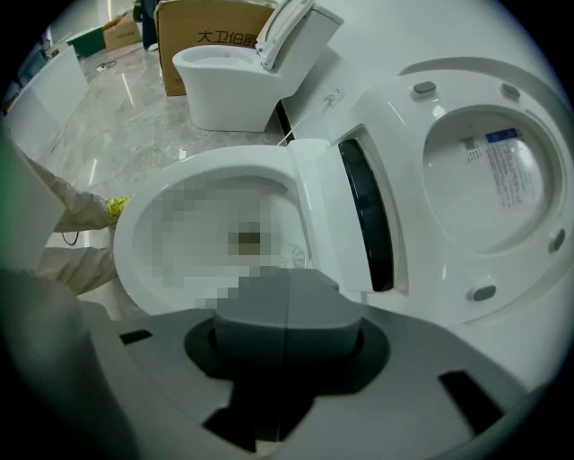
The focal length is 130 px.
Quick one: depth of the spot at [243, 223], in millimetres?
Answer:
The camera is separated from the spot at [243, 223] by 402 millimetres.
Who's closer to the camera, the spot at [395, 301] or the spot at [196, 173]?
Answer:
Of the two, the spot at [395, 301] and the spot at [196, 173], the one nearest the camera is the spot at [395, 301].
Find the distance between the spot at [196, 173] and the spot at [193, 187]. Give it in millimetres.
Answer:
The spot at [193, 187] lies at a distance from the spot at [196, 173] of about 32 millimetres.
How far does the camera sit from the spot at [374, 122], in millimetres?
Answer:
Along the camera's viewing axis, the spot at [374, 122] is 157 millimetres out.
